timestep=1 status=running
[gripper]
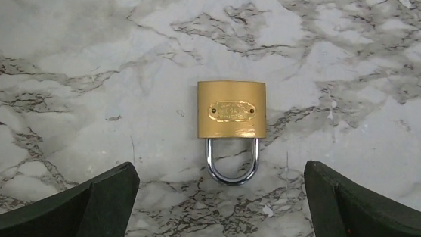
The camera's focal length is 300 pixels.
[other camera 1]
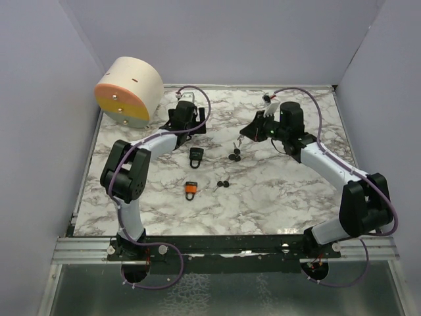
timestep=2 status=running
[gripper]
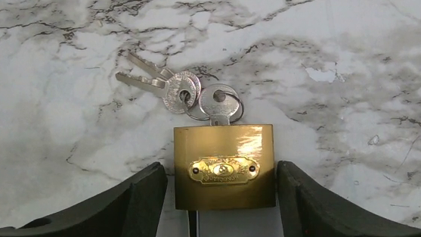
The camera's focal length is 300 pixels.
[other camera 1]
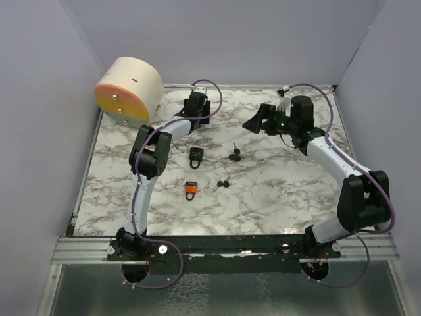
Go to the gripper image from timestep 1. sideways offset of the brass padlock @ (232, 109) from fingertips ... Right by 0.006 metres
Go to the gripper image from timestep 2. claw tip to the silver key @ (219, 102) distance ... 0.034 metres
